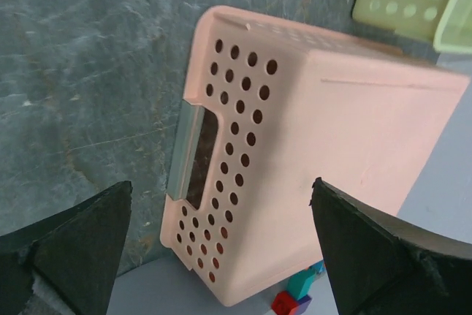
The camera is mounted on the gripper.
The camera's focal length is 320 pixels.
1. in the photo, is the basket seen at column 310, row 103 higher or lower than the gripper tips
The basket seen at column 310, row 103 is higher in the photo.
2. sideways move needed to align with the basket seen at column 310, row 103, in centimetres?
Approximately 5.1 cm right.
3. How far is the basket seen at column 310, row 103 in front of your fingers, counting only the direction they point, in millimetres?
Approximately 53 mm.
